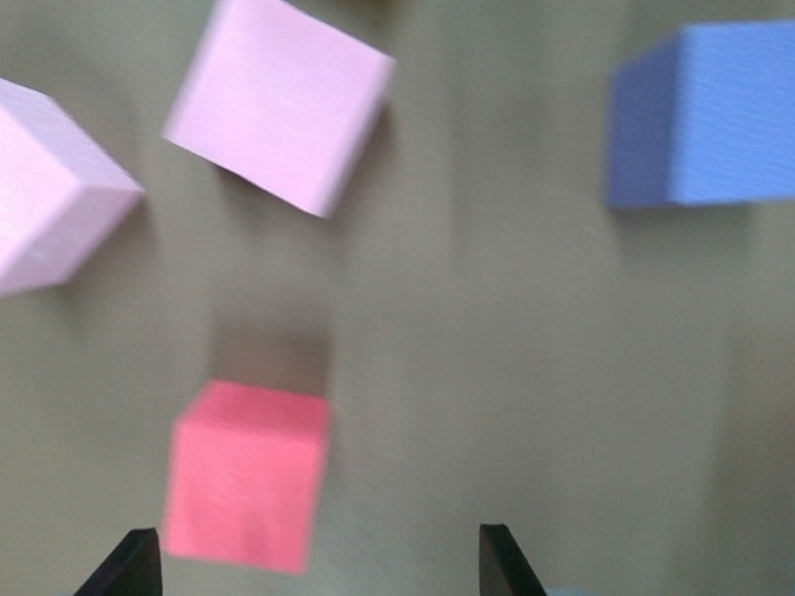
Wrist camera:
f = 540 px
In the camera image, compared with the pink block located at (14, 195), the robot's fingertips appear lower.
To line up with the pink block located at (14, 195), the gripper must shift left.
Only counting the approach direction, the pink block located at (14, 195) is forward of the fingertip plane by 1.9 inches.
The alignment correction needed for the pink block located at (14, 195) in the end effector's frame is 4.5 inches to the left and 4.3 inches up.
